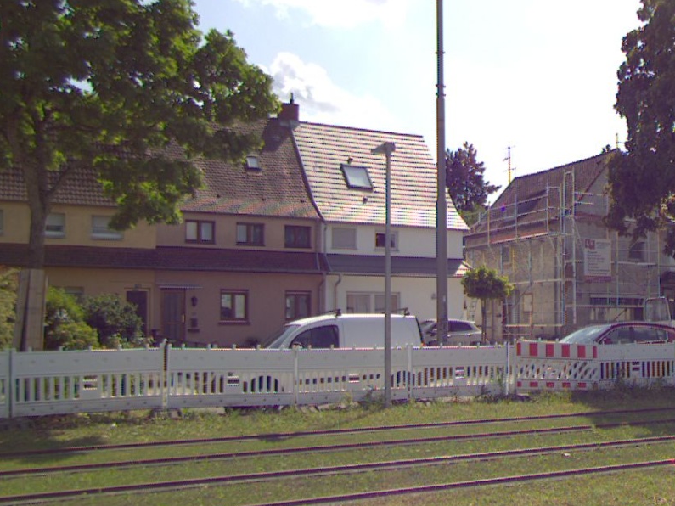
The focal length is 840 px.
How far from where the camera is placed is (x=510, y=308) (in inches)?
1644

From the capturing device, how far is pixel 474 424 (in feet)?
39.6

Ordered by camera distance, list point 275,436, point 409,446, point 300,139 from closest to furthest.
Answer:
1. point 409,446
2. point 275,436
3. point 300,139

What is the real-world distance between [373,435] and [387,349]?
4.05m

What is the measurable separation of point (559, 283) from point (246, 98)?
1057 inches

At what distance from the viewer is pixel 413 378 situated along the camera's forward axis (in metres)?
15.8

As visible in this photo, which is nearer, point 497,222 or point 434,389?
point 434,389

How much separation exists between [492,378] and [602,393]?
2.18 meters

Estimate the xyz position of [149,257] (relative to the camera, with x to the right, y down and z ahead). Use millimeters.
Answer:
(-6629, 213, 31679)

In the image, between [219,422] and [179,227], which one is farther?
[179,227]

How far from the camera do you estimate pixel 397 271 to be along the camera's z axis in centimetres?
3566

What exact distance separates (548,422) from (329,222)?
23690mm

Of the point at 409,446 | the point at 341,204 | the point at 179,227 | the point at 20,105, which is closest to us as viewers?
the point at 409,446

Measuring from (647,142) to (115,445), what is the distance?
14550mm

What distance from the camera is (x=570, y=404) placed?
14.1 m

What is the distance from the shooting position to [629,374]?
17003 mm

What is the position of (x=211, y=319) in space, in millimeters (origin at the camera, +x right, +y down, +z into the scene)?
(-4638, 2451, 32829)

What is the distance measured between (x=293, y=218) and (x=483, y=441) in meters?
24.4

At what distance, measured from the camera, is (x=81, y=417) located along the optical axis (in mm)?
13285

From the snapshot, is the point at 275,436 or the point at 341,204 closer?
the point at 275,436

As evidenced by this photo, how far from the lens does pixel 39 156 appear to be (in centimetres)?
1488

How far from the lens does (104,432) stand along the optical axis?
12.0 meters

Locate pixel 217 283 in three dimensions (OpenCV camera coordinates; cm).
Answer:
(-444, 116, 3324)
